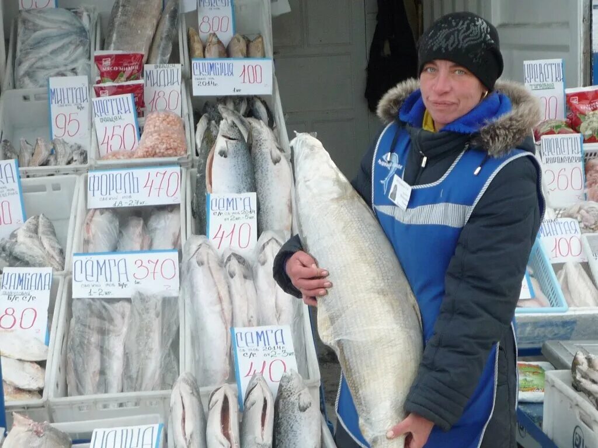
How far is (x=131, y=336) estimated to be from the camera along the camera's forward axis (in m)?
2.70

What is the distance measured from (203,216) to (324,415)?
103 cm

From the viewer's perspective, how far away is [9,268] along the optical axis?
2.92 metres

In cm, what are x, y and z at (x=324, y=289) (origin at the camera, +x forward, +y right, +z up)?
(177, 6, -16)

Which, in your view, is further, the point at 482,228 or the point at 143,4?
the point at 143,4

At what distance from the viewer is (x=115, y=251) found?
3047mm

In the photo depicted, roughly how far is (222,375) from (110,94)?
1.82 metres

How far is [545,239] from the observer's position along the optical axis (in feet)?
11.1

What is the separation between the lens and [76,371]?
2.64 m

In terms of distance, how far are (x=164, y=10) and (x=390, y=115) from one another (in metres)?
2.53

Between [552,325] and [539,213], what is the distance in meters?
1.43

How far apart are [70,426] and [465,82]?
5.14ft

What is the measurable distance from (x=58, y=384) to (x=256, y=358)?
2.42 feet

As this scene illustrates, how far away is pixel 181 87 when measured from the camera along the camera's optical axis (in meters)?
3.88

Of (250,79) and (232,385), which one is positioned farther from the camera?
(250,79)

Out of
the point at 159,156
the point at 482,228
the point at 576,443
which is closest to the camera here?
the point at 482,228

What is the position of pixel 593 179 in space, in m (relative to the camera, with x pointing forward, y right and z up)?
(3.77, 1.52, 0.23)

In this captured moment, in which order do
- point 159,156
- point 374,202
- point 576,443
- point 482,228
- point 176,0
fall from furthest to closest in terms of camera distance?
point 176,0 > point 159,156 > point 576,443 > point 374,202 > point 482,228

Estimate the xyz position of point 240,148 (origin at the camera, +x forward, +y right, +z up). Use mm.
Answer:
(3268, -260, 339)

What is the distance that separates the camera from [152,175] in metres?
3.32

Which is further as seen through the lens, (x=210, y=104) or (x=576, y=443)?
(x=210, y=104)

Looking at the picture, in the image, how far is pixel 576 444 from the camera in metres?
2.33

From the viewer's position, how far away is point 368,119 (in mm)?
6477
